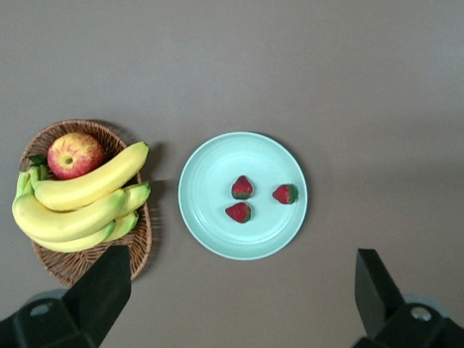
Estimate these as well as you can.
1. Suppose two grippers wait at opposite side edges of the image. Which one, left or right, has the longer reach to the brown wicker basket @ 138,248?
right
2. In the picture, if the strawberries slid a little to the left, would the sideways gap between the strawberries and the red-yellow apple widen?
no
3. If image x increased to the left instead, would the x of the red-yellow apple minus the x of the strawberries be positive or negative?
positive
